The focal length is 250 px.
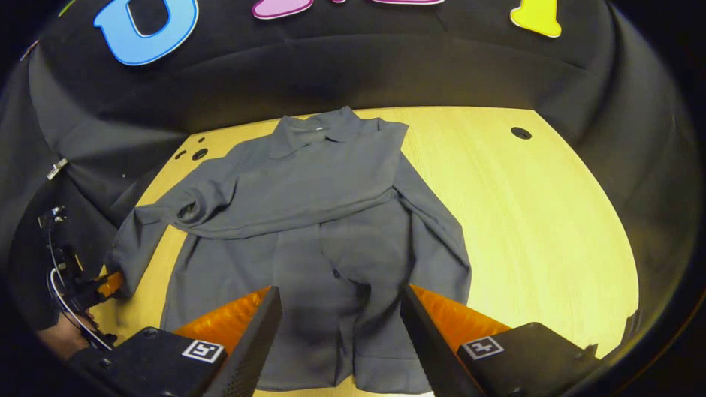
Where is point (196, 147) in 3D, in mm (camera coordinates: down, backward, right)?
(-177, -620, -482)

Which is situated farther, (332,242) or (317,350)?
(332,242)

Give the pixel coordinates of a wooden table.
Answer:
[551,213]

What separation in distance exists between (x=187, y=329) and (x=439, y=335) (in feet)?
0.376

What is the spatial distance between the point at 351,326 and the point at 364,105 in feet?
1.818

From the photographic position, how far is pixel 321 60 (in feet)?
1.426

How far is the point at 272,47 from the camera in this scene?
38.6 centimetres

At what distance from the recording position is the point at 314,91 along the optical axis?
20.65 inches

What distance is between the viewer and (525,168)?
1.288 ft

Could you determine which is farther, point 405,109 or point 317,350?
point 405,109

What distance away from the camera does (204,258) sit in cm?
34.0

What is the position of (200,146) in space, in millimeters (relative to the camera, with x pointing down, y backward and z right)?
(-178, -619, -467)

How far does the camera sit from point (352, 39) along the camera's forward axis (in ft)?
1.263

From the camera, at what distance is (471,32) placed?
347mm

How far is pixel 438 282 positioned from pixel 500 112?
56.4 cm

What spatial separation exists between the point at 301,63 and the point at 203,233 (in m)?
0.440

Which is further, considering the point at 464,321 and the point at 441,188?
the point at 441,188

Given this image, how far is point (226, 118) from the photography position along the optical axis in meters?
0.594
